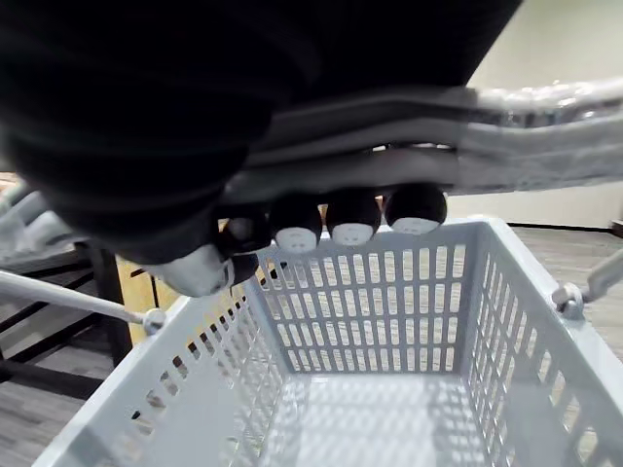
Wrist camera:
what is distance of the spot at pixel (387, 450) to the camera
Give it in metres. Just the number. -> 0.305
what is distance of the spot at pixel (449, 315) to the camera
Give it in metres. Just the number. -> 0.313
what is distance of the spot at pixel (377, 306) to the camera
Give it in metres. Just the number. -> 0.341
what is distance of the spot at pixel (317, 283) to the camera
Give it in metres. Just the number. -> 0.341
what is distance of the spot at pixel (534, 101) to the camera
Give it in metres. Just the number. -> 0.069
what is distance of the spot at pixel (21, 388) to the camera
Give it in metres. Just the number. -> 0.932
